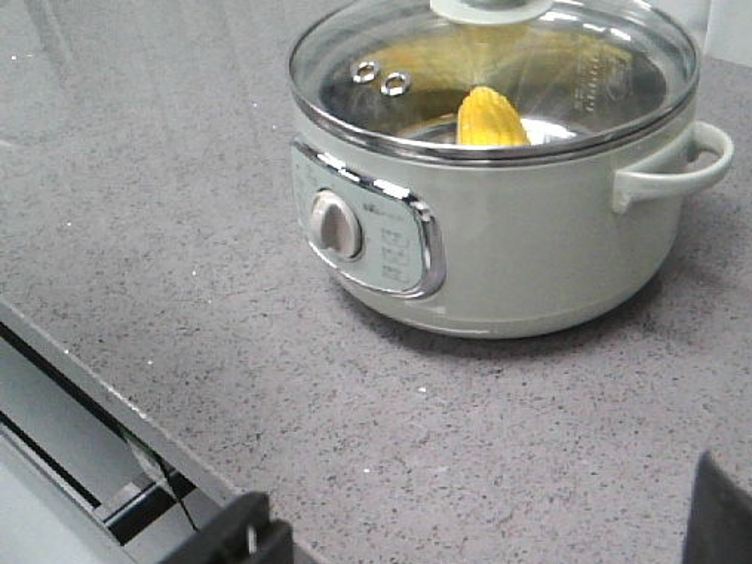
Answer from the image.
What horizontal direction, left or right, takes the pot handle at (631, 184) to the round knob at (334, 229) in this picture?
left
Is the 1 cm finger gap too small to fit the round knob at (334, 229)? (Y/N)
Y
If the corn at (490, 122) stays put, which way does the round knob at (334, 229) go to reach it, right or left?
right
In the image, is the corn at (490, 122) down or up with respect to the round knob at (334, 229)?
up
